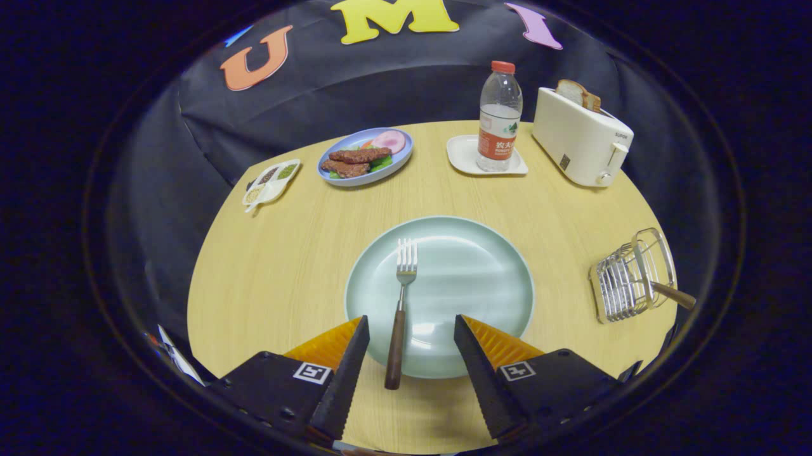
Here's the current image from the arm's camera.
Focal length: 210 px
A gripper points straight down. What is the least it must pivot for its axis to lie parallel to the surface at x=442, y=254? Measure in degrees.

86°

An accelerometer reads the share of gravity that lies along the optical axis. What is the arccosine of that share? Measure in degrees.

34°

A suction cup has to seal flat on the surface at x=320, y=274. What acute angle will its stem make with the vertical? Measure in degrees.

0°

